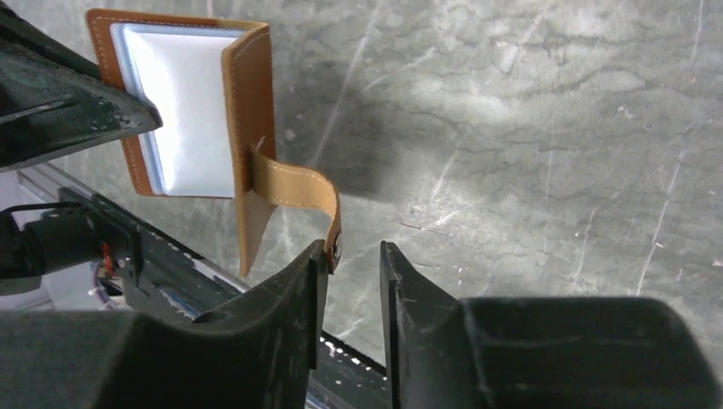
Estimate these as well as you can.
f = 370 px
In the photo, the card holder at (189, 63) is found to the left of the gripper.
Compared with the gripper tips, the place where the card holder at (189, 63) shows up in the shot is higher.
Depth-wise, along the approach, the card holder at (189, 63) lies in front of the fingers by 3.3 in.
